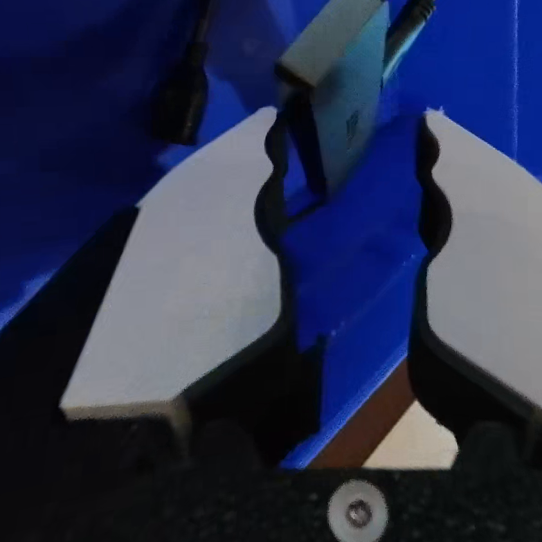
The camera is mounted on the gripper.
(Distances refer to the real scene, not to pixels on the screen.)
The estimated distance from the spot at x=308, y=356 to the spot at x=530, y=150 is 156 mm.
The depth of the spot at x=308, y=356 is 217 mm.
Given the spot at x=457, y=308 and the spot at x=530, y=150, the farther one from the lens is the spot at x=530, y=150.
When the spot at x=348, y=352 and the spot at x=264, y=368 are compared by distance to the camera, the closer is the spot at x=264, y=368.
The distance separating the spot at x=452, y=21 and the spot at x=348, y=352 is roughly 165 mm.
The camera is separated from the spot at x=258, y=48 by 225 mm.
The distance between the lens and the spot at x=452, y=21 is 229 mm.
